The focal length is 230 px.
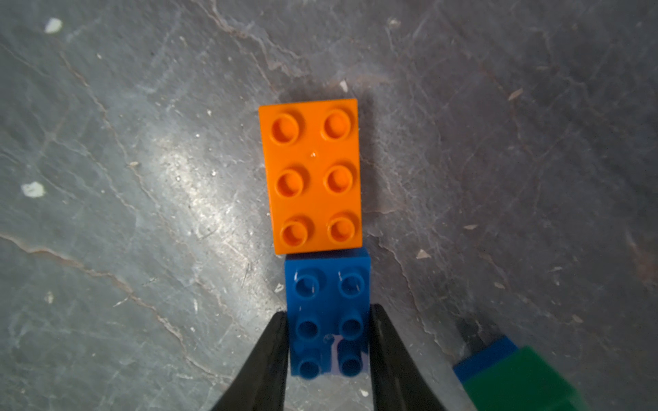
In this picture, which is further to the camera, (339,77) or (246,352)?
(246,352)

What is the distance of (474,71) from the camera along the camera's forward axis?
0.09 metres

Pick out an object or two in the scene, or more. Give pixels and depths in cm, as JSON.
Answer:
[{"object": "dark blue brick", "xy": [329, 285], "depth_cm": 8.6}, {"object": "orange brick", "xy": [313, 174], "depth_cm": 7.7}]

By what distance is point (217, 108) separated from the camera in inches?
3.55

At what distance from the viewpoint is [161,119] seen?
3.55 inches

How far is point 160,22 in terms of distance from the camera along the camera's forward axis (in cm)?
8.4

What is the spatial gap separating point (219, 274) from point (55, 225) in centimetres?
6.9

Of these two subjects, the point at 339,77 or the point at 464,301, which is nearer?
the point at 339,77

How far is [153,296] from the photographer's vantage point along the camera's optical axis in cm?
10.5

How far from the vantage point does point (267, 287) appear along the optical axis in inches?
4.17

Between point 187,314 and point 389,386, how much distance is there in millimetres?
91

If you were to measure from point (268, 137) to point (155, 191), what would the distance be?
58 millimetres

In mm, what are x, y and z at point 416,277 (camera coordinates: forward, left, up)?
(108, -44, -34)

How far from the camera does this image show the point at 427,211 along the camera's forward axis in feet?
0.33

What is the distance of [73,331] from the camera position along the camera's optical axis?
10.6 centimetres

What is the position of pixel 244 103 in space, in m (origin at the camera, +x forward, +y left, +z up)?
(0.090, 0.031, 0.035)

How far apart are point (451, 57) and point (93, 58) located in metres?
0.14
